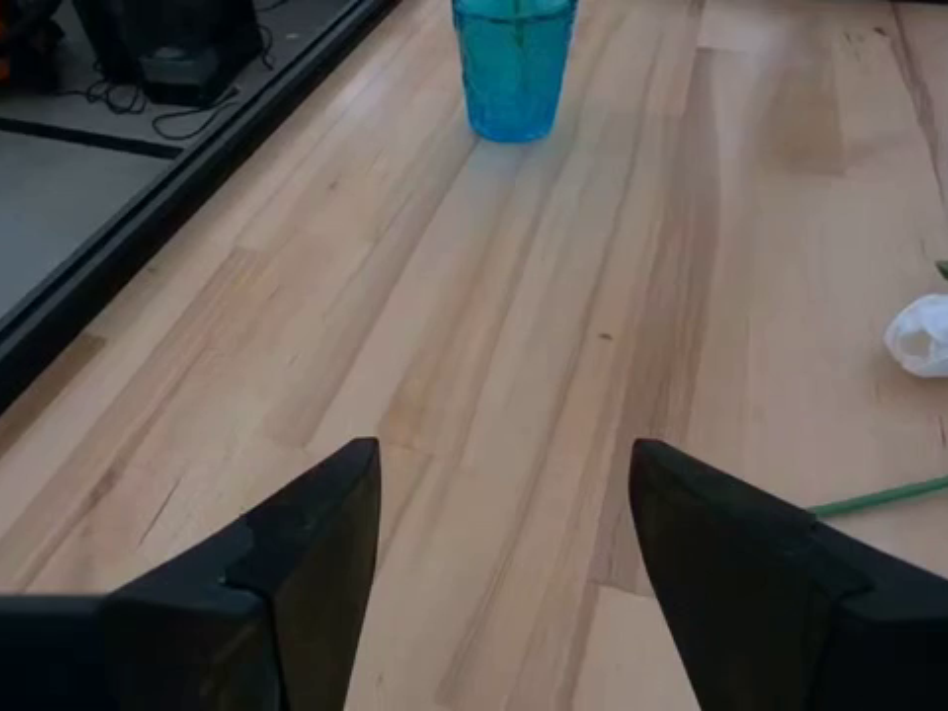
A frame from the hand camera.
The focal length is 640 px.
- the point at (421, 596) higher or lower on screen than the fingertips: lower
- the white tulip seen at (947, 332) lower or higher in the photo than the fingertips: higher
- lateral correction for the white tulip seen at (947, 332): right
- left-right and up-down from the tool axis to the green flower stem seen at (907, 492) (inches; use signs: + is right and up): (+5.9, -2.6)
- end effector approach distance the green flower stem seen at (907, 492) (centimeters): 10.0
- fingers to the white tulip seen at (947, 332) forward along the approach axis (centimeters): 13.0
